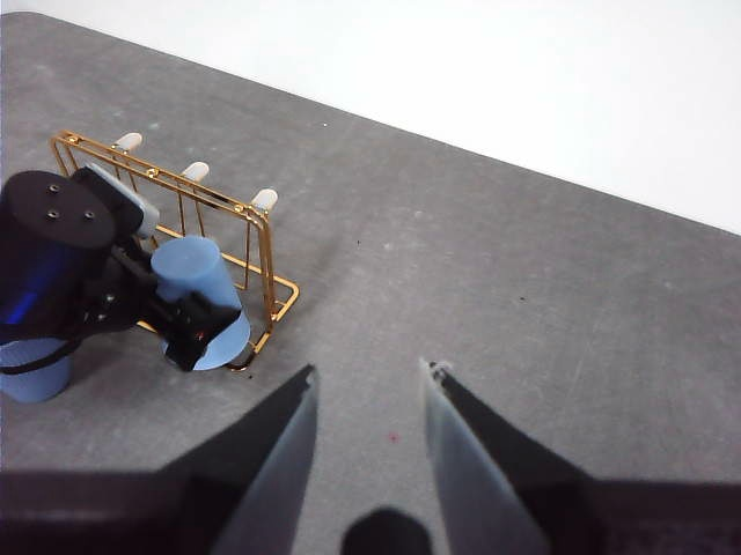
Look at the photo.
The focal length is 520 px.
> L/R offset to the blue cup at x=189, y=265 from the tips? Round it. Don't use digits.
Fifteen centimetres to the left.
